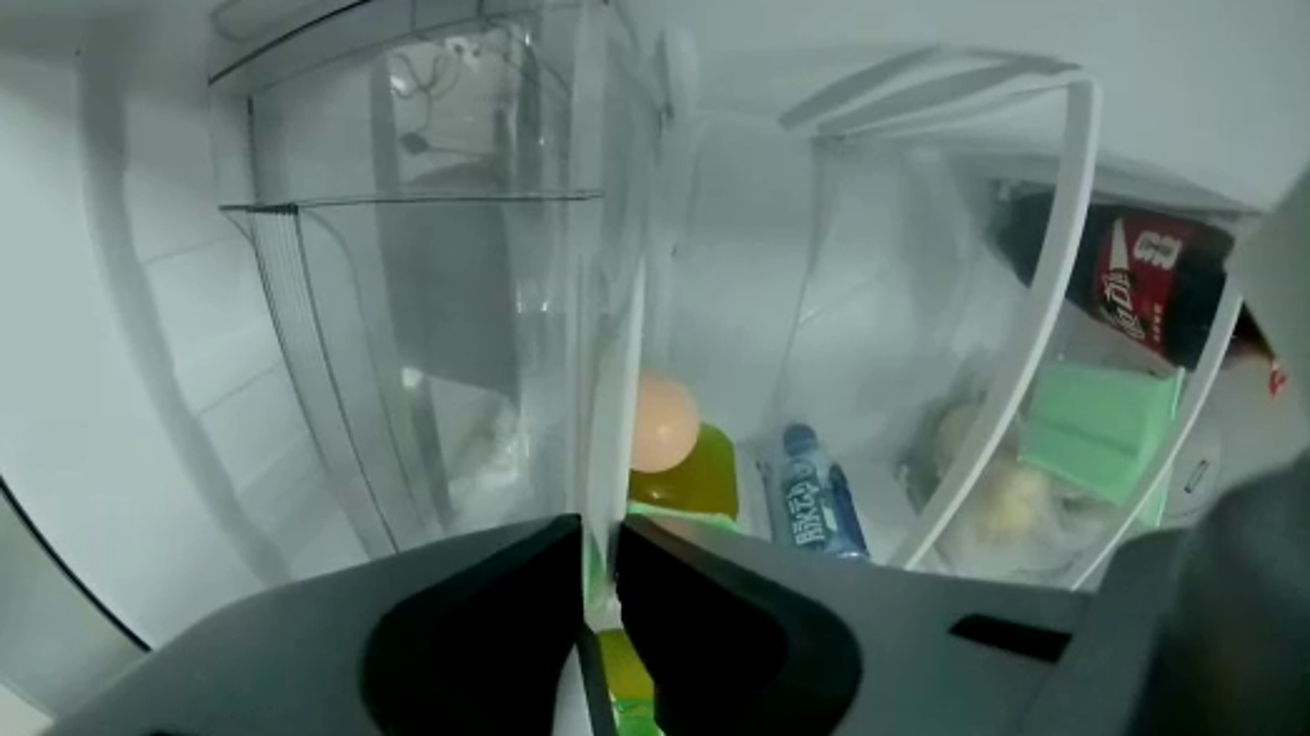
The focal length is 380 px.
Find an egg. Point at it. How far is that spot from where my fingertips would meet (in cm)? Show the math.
Where the fingertips would meet: pixel (637, 508), depth ~ 11.0 cm
Egg: pixel (670, 414), depth ~ 14.2 cm
Ahead = object depth - fingertip depth = 14.2 - 11.0 = 3.2 cm
Right of the fingertips ~ 1.4 cm
Down from the fingertips ~ -2.3 cm
Distance = sqrt(ahead**2 + right**2 + down**2) = sqrt(3.2**2 + 1.4**2 + (-2.3)**2) = 4.2 cm
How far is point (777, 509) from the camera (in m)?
0.38
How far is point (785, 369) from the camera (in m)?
0.41
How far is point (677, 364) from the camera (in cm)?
43.3
